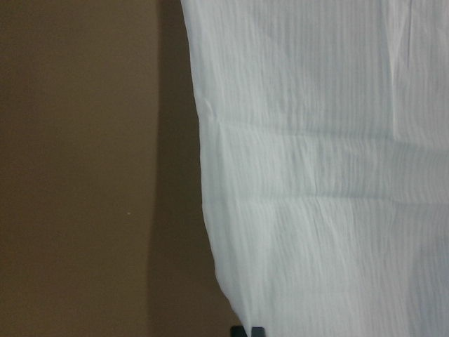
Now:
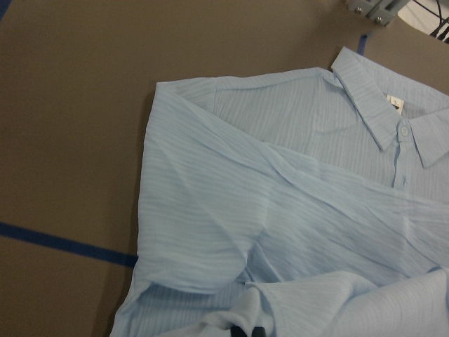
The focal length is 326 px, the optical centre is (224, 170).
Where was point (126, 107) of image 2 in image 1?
out of view
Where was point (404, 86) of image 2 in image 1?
out of view
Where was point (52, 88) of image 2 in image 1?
out of view
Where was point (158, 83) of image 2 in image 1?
out of view
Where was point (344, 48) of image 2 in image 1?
out of view
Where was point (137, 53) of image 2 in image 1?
out of view
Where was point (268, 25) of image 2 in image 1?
out of view
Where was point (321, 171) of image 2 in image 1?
out of view
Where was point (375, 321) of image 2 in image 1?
out of view
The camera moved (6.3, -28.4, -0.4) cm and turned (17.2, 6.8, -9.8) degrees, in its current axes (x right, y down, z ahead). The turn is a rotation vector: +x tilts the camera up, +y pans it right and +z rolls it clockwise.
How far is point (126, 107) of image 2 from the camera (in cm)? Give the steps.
In image 1: out of view, so can't triangulate
Depth by eye ~ 32.4 cm
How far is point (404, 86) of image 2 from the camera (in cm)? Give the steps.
In image 1: out of view, so can't triangulate
Depth by eye ~ 43.8 cm
